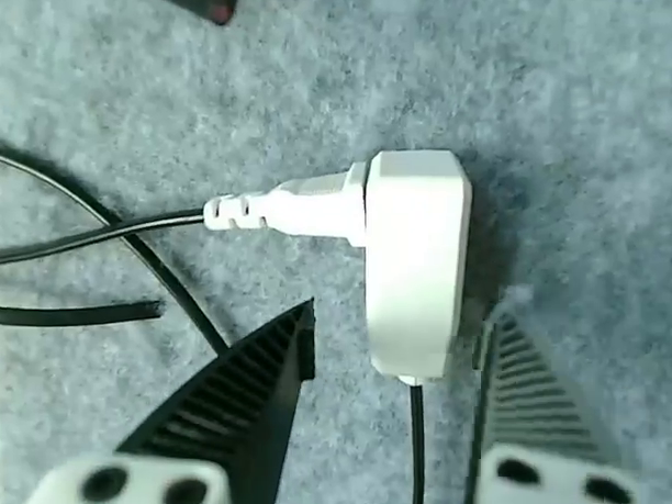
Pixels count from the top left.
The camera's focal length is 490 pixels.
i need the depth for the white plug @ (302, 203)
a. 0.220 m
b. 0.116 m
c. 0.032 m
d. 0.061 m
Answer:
b
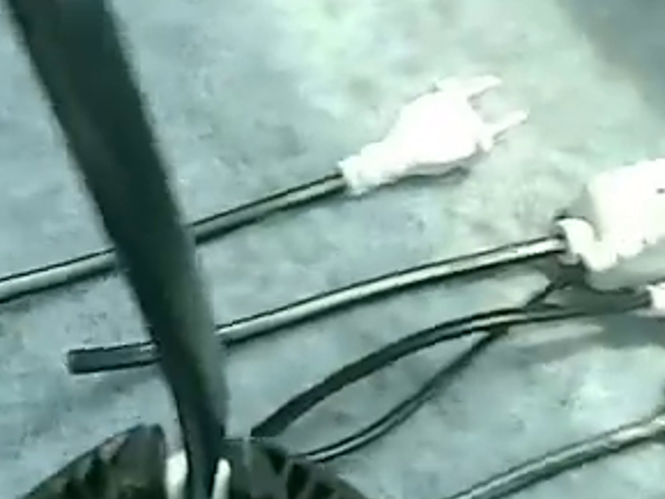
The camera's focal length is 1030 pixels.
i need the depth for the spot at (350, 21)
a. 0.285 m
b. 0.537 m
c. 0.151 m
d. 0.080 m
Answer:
a
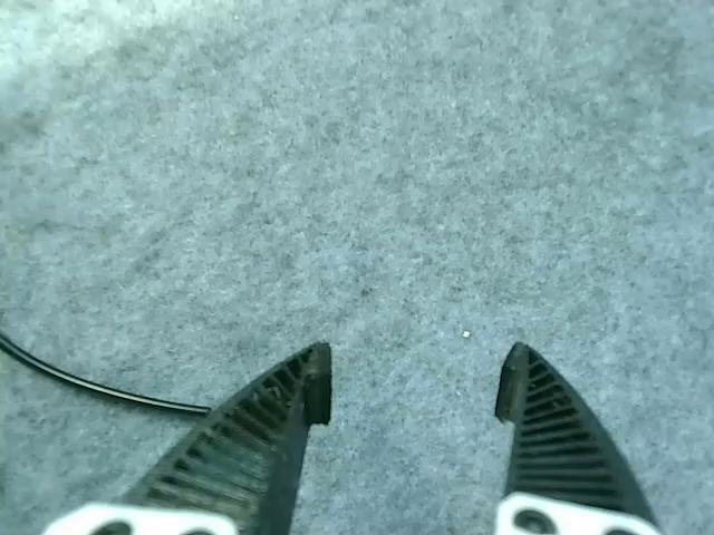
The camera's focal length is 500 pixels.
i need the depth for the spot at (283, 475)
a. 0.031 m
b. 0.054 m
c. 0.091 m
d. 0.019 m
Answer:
c
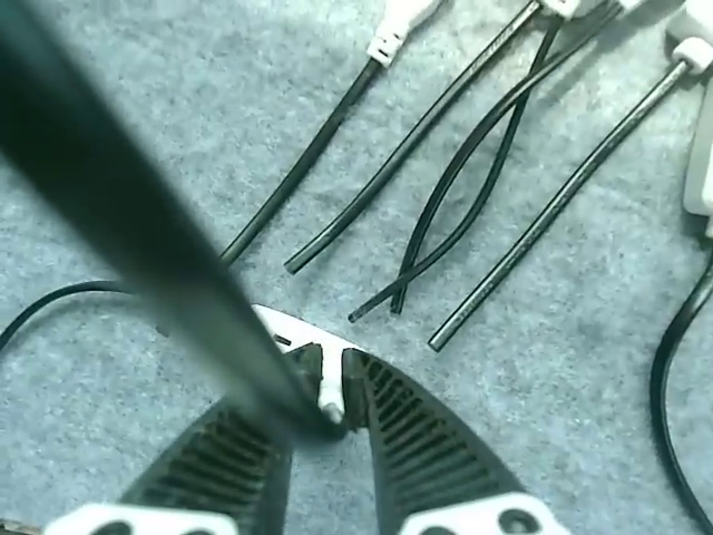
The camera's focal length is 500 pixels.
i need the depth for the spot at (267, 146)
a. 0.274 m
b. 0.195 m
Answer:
b
